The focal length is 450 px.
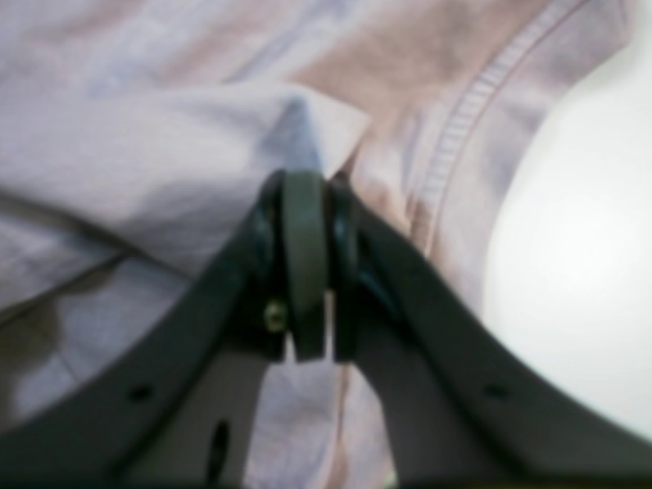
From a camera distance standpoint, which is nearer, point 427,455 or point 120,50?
point 427,455

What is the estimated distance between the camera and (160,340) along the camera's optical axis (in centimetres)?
6.8

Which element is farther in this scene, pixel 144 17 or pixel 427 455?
pixel 144 17

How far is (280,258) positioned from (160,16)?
0.100m

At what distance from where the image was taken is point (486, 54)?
143 mm

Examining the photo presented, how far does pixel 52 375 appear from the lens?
0.474ft

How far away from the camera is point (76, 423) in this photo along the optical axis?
0.172ft

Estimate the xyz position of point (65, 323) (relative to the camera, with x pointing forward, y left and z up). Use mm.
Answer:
(144, 84, -26)

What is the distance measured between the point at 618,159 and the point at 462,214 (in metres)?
0.064

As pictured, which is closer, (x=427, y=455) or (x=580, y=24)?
(x=427, y=455)

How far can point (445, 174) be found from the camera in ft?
0.461

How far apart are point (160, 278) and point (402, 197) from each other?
0.081m

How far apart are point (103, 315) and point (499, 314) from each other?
0.132 meters

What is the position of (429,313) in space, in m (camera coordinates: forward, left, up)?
(0.073, -0.017, -0.011)

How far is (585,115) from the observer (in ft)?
0.507

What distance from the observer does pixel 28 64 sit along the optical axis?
0.144 m

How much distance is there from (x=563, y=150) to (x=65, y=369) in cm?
18.2

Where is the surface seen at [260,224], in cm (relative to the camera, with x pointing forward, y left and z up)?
(9.5, 1.4, 0.4)

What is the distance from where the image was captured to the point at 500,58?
143 millimetres

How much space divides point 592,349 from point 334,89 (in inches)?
4.94

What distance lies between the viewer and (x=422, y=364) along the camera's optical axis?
67 millimetres
